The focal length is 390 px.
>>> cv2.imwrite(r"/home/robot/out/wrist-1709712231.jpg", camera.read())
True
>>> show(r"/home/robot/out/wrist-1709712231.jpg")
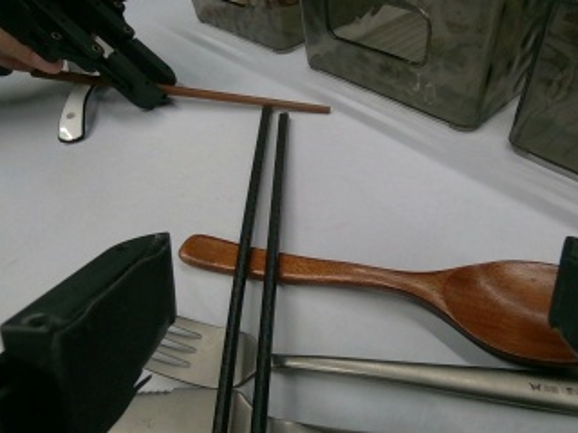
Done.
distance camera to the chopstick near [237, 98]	282 mm
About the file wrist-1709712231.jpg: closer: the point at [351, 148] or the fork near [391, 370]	the fork near [391, 370]
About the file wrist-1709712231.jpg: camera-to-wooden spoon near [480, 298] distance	138 mm
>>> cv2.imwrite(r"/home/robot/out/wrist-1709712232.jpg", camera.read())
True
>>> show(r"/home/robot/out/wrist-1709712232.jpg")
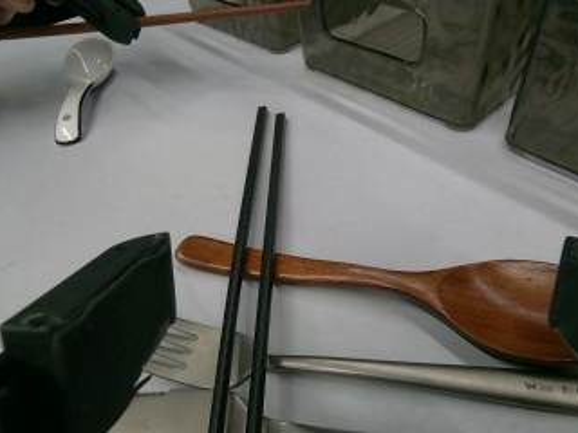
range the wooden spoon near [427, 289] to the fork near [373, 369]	36 mm
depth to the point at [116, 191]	239 mm
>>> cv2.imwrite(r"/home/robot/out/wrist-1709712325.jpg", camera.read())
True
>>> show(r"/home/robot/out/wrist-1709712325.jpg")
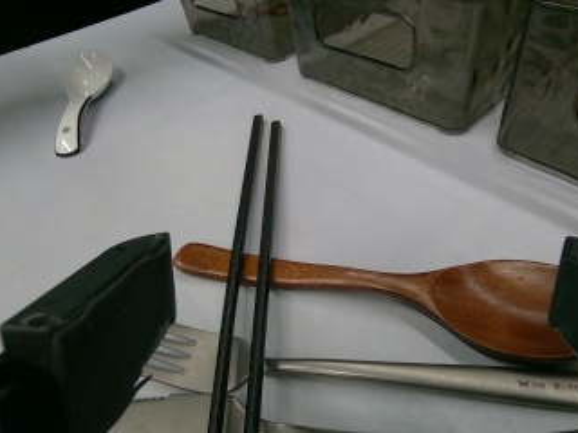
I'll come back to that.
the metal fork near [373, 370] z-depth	135 mm
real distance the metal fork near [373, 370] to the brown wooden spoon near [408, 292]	32 mm
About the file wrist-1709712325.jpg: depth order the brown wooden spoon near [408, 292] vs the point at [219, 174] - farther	the point at [219, 174]
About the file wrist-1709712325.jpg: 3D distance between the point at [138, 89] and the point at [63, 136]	85 mm
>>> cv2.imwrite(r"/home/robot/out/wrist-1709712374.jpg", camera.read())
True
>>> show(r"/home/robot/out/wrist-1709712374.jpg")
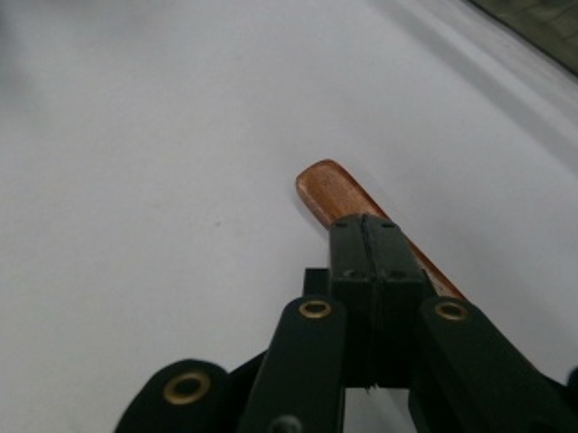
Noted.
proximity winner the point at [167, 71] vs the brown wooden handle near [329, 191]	the brown wooden handle near [329, 191]
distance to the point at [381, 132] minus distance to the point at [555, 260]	28 mm
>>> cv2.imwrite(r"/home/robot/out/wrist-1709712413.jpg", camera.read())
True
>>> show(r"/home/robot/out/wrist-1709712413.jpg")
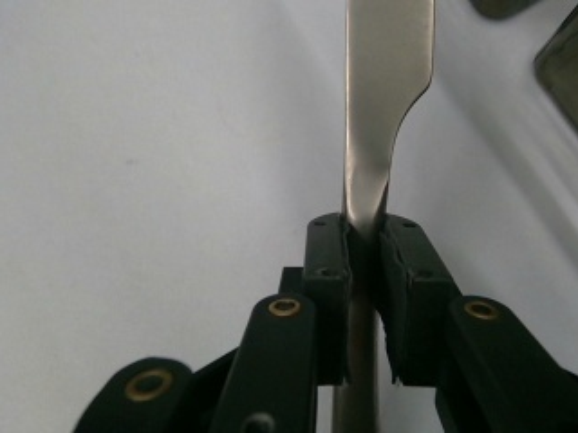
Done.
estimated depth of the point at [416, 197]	143 mm
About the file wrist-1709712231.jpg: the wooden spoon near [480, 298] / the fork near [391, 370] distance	43 mm
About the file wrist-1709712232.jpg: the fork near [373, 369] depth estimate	134 mm
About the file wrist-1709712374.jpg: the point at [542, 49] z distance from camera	133 mm
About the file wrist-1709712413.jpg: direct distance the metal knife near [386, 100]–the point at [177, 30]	124 mm
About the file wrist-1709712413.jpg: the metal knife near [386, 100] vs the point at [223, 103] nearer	the metal knife near [386, 100]
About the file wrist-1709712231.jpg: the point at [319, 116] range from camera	257 mm
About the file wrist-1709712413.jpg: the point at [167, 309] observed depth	148 mm
